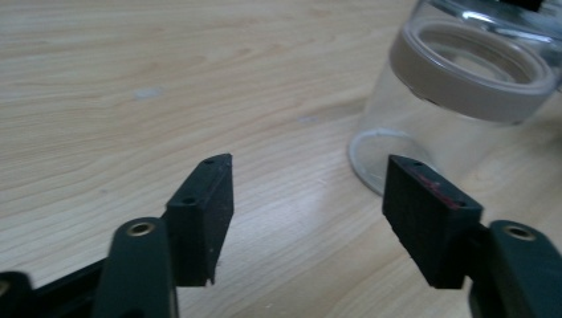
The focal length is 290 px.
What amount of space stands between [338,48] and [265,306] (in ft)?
0.936

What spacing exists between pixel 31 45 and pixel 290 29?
0.250 metres

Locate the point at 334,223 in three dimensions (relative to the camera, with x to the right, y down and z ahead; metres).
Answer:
(0.032, 0.038, 0.173)

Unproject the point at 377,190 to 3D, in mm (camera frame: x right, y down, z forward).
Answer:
(64, 21, 193)

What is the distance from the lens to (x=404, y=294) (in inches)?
5.92

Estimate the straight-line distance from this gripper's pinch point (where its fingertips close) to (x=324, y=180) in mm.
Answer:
83

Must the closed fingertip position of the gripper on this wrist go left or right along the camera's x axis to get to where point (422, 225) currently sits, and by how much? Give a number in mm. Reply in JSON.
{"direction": "right", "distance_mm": 29}

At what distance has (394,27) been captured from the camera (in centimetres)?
40.3

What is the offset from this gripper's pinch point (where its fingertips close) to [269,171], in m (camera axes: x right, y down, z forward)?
(-0.017, 0.001, 0.078)

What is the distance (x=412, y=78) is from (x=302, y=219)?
0.323 feet

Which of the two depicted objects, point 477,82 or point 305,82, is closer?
point 477,82

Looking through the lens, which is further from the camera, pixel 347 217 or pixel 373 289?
pixel 347 217

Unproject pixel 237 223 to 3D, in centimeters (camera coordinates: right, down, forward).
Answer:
(-2.5, 3.6, 16.3)

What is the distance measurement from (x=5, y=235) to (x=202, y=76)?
0.169 meters

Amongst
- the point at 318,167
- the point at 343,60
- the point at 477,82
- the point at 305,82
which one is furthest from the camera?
the point at 343,60

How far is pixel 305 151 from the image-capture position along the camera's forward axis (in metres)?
0.210

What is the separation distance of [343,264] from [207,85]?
0.177 m

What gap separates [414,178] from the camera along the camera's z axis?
0.083 m

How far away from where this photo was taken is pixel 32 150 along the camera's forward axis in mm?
173

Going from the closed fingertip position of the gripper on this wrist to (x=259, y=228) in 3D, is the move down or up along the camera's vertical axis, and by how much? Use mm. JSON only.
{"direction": "down", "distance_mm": 32}

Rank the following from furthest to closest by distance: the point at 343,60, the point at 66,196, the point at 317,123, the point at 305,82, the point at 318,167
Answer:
1. the point at 343,60
2. the point at 305,82
3. the point at 317,123
4. the point at 318,167
5. the point at 66,196

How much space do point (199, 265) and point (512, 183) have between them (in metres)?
0.251

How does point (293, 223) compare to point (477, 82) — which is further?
point (293, 223)

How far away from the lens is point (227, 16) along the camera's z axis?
13.28 inches

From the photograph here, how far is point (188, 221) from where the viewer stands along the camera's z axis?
6.9 centimetres

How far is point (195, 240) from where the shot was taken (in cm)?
7.0

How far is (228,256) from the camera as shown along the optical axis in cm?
15.0
